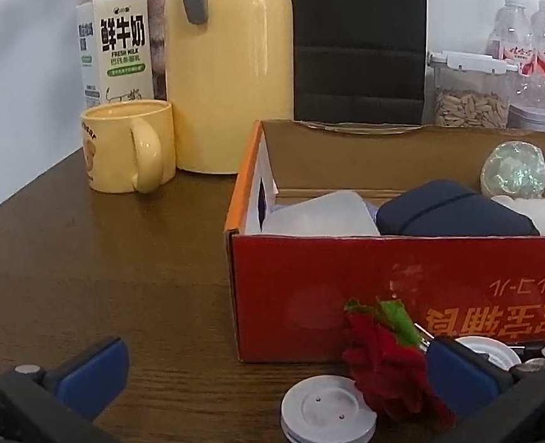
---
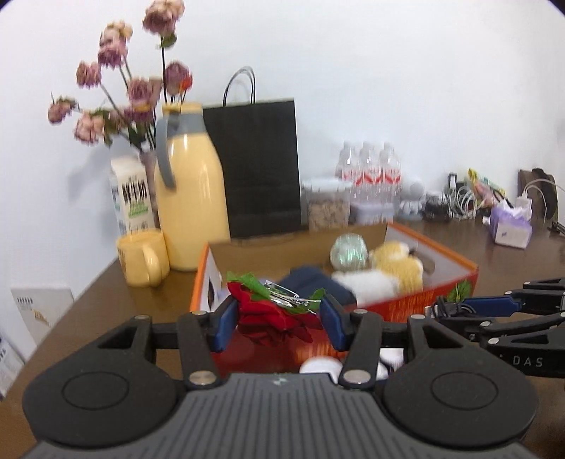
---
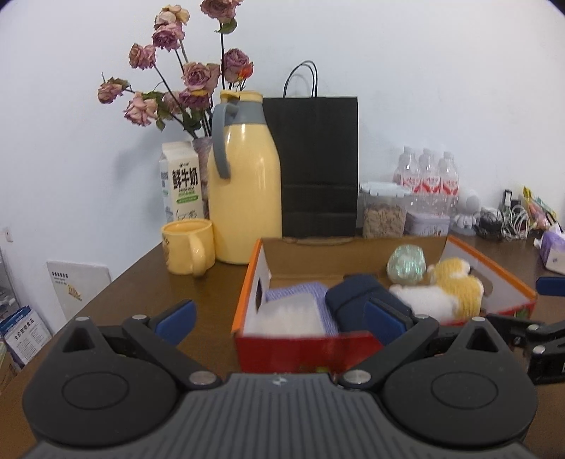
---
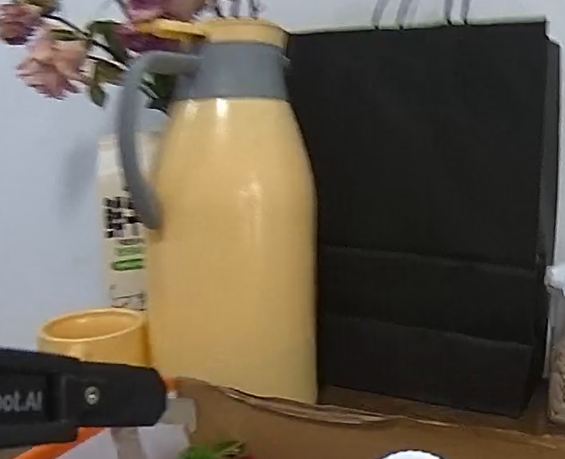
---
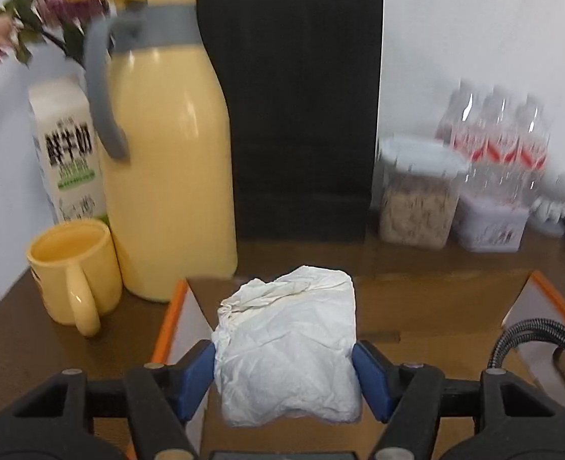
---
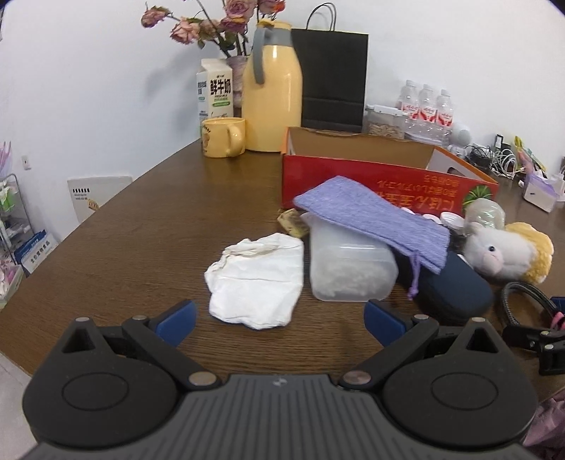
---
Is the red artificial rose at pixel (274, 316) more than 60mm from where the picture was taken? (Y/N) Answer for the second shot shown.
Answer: Y
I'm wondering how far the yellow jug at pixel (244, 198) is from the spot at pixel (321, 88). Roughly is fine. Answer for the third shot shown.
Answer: 394mm
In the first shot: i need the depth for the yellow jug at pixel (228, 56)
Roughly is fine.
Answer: 438mm
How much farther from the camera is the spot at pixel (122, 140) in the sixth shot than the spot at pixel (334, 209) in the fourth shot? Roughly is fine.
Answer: 282mm
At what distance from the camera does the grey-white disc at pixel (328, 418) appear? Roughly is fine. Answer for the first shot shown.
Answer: 180mm
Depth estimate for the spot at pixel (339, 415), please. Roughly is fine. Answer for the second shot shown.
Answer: 46mm
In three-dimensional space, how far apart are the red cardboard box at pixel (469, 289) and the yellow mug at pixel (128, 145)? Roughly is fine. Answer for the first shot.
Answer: 330mm
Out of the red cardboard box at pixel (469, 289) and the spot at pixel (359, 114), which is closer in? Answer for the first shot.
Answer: the red cardboard box at pixel (469, 289)
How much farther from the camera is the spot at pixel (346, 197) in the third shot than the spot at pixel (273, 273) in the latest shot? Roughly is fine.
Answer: 357mm
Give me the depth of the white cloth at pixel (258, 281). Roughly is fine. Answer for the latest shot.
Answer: 208mm
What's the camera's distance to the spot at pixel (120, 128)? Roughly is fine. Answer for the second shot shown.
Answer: 500mm
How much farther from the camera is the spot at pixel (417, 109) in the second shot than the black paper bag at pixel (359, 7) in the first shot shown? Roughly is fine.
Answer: 155mm
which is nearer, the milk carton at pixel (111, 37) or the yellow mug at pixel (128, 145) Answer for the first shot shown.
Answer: the yellow mug
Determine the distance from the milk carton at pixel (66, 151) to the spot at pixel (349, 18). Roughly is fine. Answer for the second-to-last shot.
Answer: 368mm
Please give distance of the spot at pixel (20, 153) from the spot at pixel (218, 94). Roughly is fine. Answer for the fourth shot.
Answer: 655mm
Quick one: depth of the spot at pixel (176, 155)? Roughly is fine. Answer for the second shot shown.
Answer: 428mm
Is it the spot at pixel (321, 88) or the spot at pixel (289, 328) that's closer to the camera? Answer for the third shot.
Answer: the spot at pixel (289, 328)
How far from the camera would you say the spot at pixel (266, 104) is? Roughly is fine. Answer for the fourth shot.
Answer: 459mm
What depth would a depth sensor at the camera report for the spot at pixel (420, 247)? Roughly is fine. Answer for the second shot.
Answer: 376mm
